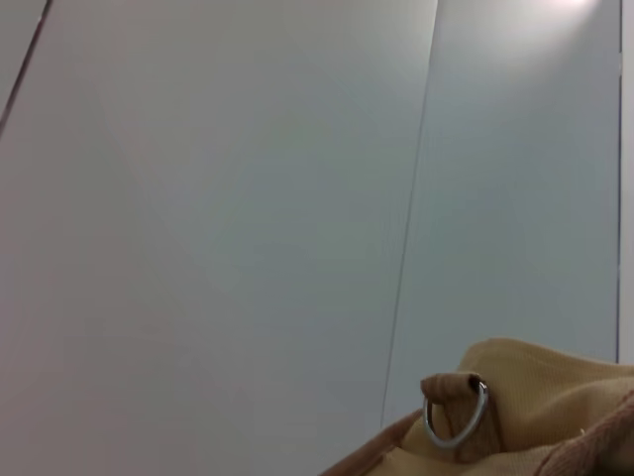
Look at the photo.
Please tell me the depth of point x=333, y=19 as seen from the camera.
roughly 0.639 metres

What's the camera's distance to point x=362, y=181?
roughly 0.617 metres

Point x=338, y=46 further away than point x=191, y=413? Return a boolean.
true

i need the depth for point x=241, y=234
roughly 0.546 metres

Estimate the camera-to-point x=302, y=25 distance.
roughly 0.622 metres

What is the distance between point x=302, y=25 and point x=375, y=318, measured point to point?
roughly 0.308 metres

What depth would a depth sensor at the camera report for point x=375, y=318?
roughly 0.591 metres

